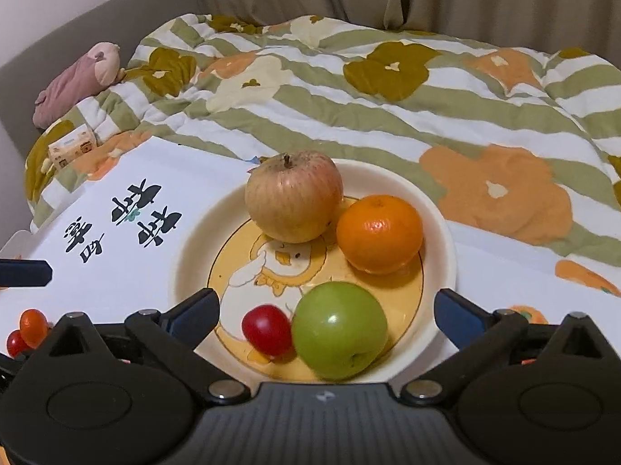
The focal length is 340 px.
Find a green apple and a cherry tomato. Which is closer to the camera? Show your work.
Green apple: pixel (339, 328), depth: about 15.5 cm
Cherry tomato: pixel (267, 325), depth: about 19.3 cm
Depths: 15.5 < 19.3
Closer: green apple
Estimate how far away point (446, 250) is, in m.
0.208
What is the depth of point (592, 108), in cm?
60.0
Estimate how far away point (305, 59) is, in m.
0.943
